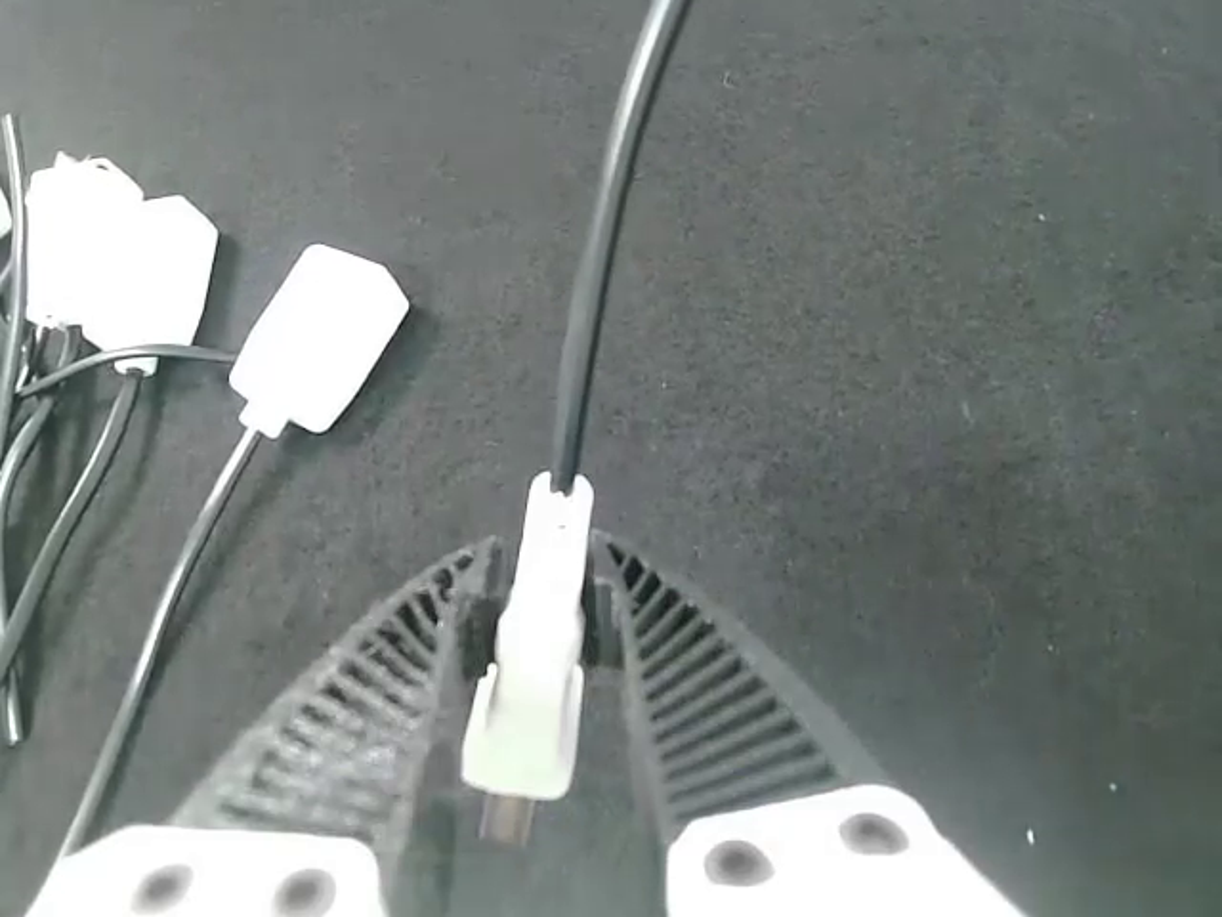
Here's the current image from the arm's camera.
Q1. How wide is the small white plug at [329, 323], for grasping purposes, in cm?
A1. 3.4

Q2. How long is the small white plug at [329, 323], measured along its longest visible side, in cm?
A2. 5.5

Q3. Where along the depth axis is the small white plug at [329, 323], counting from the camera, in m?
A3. 0.239

